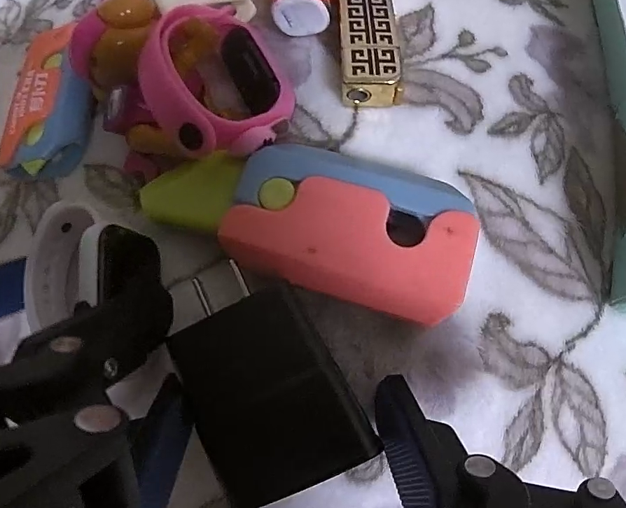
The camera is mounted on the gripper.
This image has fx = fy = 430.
depth diff point <332, 363> - point <36, 458> (inches): 2.2
point <192, 283> camera depth (inches): 5.3
depth reading for point <431, 362> (inches): 4.9
sensor-to-point <599, 408> distance (inches): 4.5
d(point <332, 363>, point <134, 91>) (inches): 4.2
point <134, 91> distance from lens (inches): 5.1
